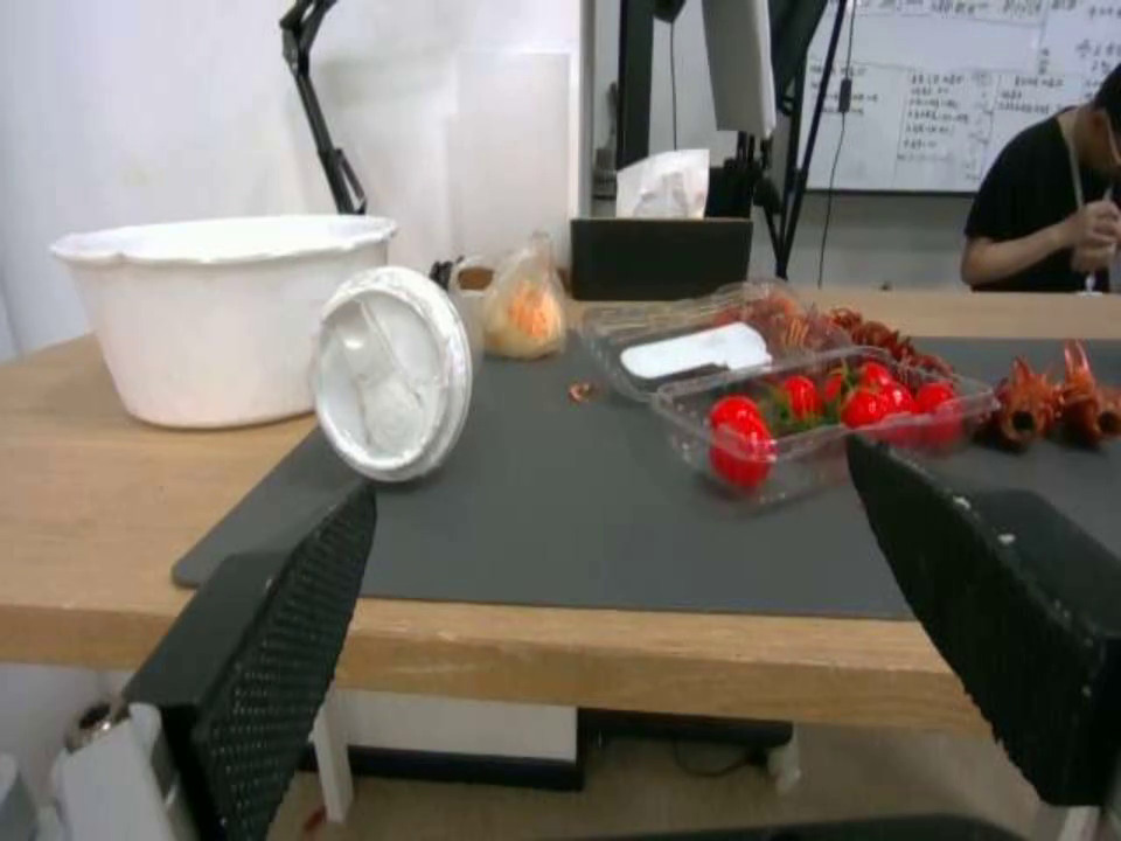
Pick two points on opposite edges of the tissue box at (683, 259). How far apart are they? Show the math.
Physical size ~ 22.7 cm
Edge pixels: (571, 259), (749, 259)
Size in pixels = 749 - 571 = 178 px
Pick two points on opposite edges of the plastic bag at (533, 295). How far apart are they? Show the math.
Physical size ~ 7.2 cm
Edge pixels: (485, 298), (563, 294)
Size in pixels = sqrt((563 - 485)**2 + (298 - 294)**2) = 78 px
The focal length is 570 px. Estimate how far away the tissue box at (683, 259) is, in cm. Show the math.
Distance from the camera = focal length * physical size / size in pixels = 570 * 22.7 / 178 = 72.7 cm
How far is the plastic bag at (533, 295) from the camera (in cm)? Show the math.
Distance from the camera = focal length * physical size / size in pixels = 570 * 7.2 / 78 = 52.6 cm
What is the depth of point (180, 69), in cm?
82.4
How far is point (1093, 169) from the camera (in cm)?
160.1
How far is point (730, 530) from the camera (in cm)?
28.2
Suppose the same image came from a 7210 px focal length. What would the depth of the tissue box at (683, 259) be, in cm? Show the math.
Distance from the camera = focal length * physical size / size in pixels = 7210 * 22.7 / 178 = 919.5 cm
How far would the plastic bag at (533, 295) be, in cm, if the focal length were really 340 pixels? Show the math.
Distance from the camera = focal length * physical size / size in pixels = 340 * 7.2 / 78 = 31.4 cm
